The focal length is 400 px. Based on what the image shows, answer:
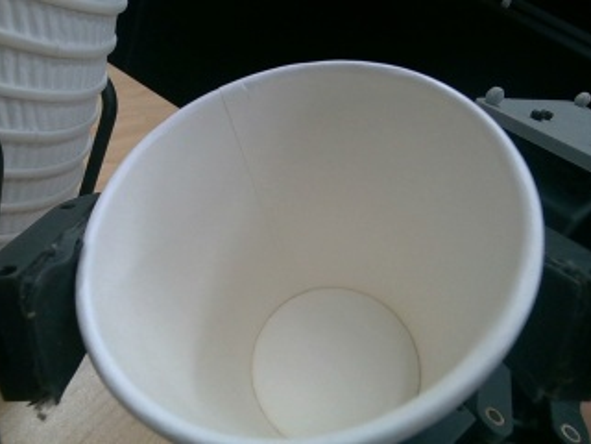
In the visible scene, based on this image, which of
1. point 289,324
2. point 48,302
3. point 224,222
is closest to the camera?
point 48,302

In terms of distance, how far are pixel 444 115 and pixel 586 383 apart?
0.172 feet

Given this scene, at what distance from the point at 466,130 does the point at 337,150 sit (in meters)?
0.030

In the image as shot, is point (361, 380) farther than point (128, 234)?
Yes

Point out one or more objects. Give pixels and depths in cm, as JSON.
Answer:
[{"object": "cup", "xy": [318, 258], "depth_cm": 12.3}]

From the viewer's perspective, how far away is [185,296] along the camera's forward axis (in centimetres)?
9.8

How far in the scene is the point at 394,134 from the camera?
0.302ft

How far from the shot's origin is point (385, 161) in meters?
0.097

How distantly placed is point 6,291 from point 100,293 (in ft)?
0.052

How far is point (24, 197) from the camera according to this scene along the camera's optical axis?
13.7cm

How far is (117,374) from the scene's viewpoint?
0.193 ft

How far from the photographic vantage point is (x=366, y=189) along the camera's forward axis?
103 mm

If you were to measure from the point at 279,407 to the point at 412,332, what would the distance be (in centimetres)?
4.2

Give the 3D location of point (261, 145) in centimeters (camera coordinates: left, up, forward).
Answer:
(0.9, 1.9, 9.9)

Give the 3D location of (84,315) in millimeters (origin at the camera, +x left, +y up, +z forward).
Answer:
(37, -16, 66)

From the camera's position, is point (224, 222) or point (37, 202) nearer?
point (224, 222)

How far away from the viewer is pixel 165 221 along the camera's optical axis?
9.2 centimetres

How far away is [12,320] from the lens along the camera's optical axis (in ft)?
0.201
